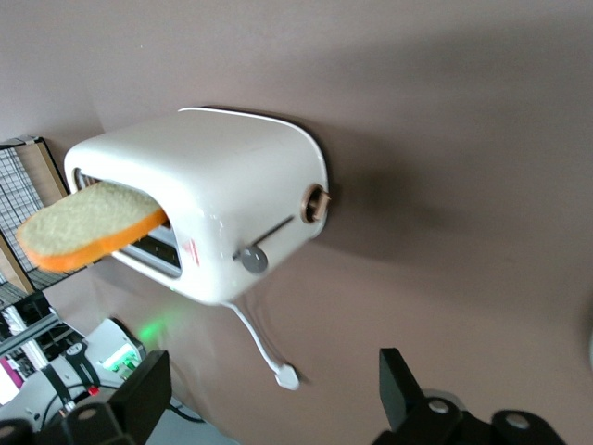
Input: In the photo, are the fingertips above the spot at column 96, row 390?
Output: Yes.
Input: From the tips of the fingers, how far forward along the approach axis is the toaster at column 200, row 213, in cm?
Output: 11.1 centimeters.
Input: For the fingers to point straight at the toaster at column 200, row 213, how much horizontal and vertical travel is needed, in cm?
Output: Left 6.3 centimeters, up 4.6 centimeters.
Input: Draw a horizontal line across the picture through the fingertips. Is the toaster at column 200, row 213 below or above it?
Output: Above.
